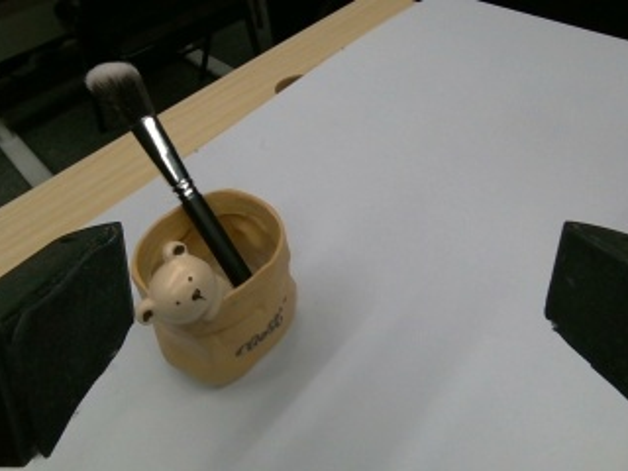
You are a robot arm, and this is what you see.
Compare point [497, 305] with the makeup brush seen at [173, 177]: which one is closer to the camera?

The makeup brush seen at [173, 177].

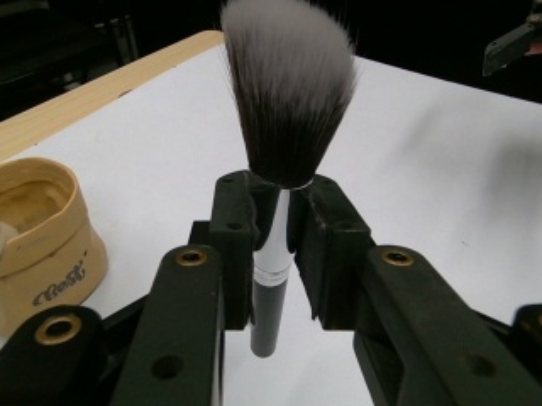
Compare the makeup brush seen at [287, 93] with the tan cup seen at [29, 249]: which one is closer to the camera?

The makeup brush.

